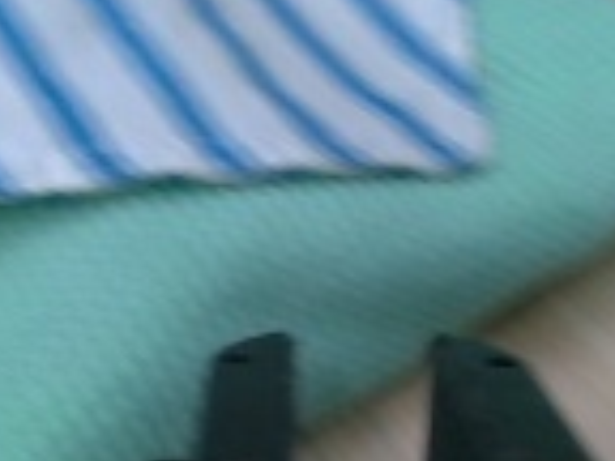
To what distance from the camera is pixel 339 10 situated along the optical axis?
0.148m

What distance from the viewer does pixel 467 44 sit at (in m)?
0.144

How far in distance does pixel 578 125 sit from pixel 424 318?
0.125 feet

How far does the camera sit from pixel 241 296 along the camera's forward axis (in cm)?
10.6

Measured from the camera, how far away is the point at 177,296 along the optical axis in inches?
4.06

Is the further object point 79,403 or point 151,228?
point 151,228

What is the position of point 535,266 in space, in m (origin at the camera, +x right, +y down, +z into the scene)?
(0.033, 0.006, 0.137)

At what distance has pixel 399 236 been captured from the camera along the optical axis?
0.130m

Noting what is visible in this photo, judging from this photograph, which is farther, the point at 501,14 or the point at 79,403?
the point at 501,14

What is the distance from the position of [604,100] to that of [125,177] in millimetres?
71

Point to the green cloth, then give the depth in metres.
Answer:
(10,407), 0.097 metres

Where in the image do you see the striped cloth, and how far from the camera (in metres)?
[27, 23], 0.140 metres

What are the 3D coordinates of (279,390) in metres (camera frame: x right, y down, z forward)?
(-0.003, 0.015, 0.086)

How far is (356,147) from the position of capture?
0.438ft

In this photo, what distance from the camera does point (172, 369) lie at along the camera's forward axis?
100 mm

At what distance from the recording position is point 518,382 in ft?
0.282

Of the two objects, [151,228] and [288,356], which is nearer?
[288,356]

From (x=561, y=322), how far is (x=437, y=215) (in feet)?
0.088
